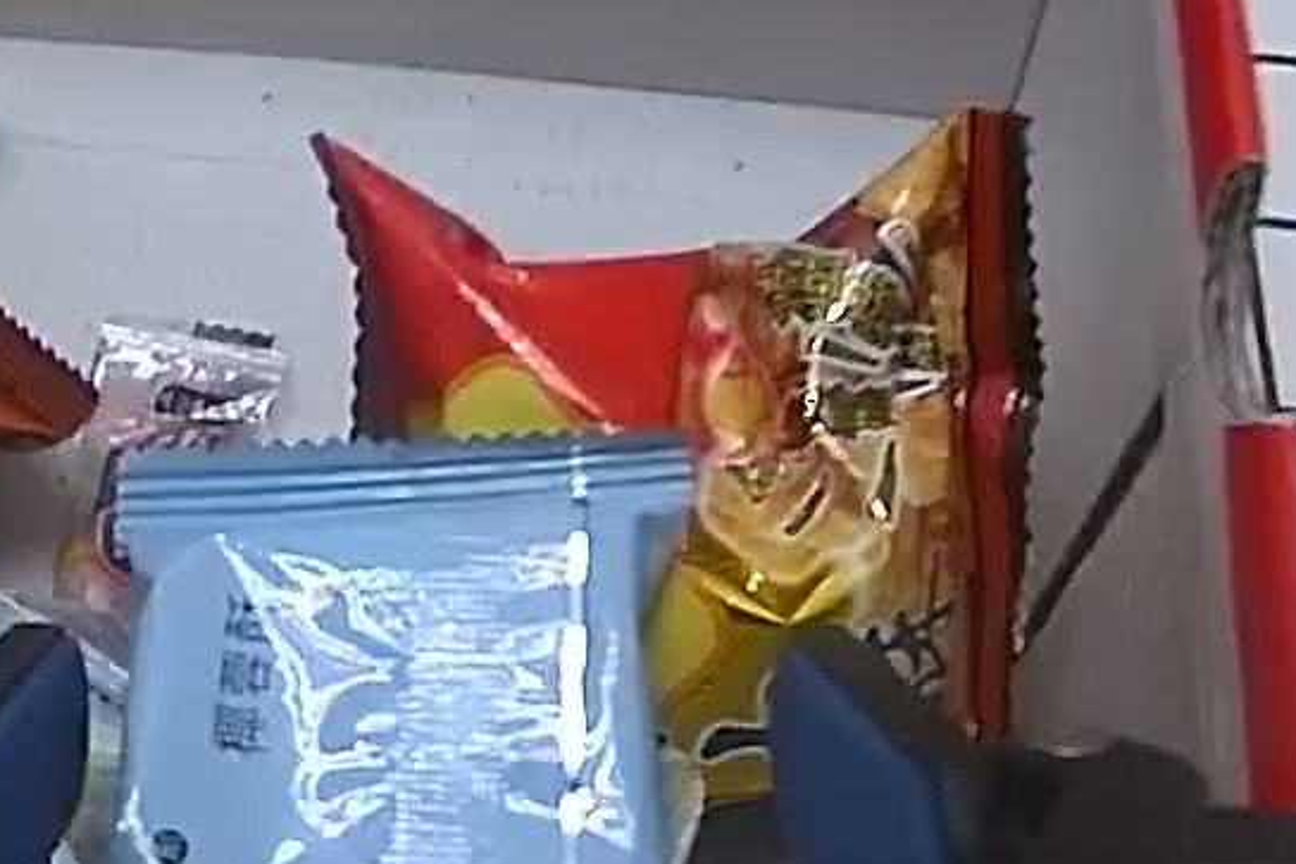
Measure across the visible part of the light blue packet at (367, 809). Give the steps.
True size: about 5.3 cm
Opposite edges: (120, 808), (689, 812)
Size in the image = sqrt((689 - 120)^2 + (812 - 808)^2) = 569 px
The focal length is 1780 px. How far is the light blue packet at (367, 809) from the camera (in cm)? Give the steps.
Depth = focal length * true size / size in the image = 1780 * 5.3 / 569 = 16.6 cm
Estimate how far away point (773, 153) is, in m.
0.29
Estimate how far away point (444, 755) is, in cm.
15.9
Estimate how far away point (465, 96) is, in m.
0.30
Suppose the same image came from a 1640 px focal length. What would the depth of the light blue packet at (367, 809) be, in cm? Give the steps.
Depth = focal length * true size / size in the image = 1640 * 5.3 / 569 = 15.3 cm
